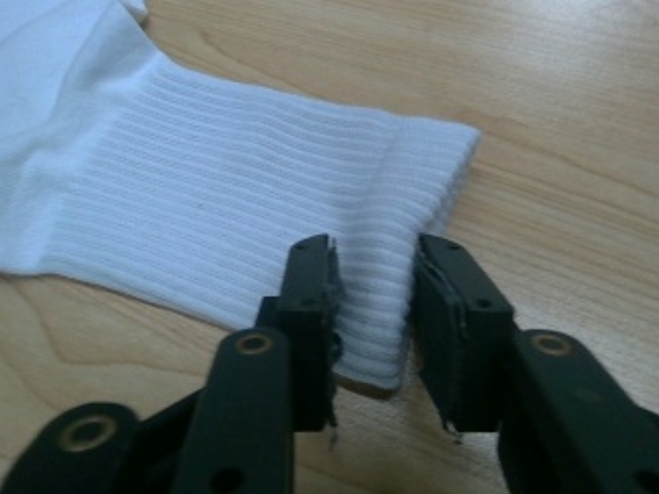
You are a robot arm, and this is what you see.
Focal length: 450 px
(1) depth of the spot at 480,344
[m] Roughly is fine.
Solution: 0.07 m.
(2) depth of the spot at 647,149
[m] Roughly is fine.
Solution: 0.13 m.
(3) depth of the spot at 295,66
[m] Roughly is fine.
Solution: 0.15 m.
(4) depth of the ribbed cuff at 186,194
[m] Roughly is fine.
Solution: 0.13 m.
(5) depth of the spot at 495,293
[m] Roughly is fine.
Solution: 0.07 m.
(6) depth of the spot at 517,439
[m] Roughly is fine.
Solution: 0.07 m.
